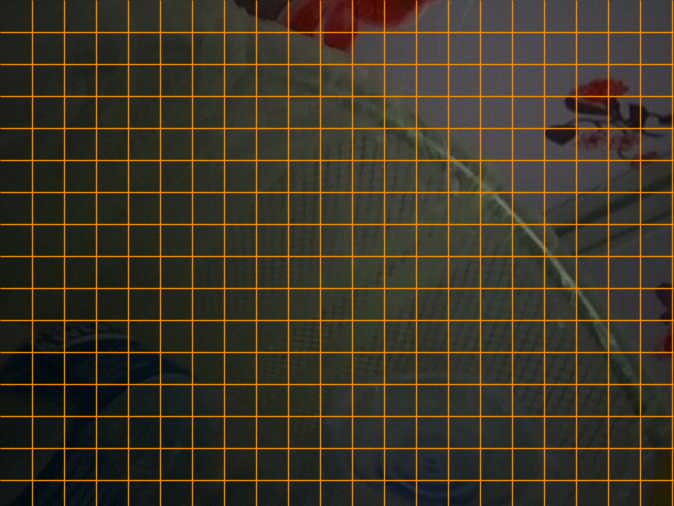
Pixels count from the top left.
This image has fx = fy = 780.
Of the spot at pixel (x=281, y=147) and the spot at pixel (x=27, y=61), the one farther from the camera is the spot at pixel (x=281, y=147).
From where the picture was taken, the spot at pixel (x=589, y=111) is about 47.8 centimeters away.
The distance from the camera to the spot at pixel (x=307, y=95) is 20.6 centimeters.
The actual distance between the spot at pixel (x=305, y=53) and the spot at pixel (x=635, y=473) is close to 16.1 centimeters.
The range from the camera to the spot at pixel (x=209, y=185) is 22.7 centimeters.
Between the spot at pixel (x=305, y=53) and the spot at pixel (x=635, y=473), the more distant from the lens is the spot at pixel (x=635, y=473).
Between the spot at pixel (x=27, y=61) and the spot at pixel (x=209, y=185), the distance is 8.7 centimeters.
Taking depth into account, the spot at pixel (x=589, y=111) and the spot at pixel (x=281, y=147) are 31.1 centimeters apart.
